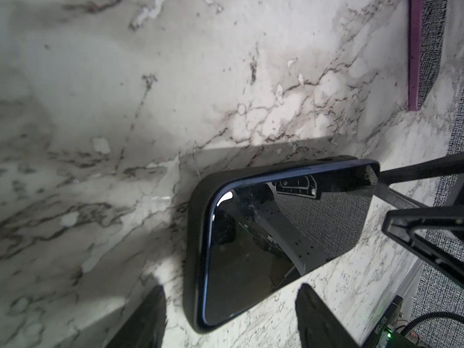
Input: How would you describe where the phone is, relative to the fingers, on all three gripper axes?
Output: right 0.026 m / up 0.016 m / forward 0.029 m
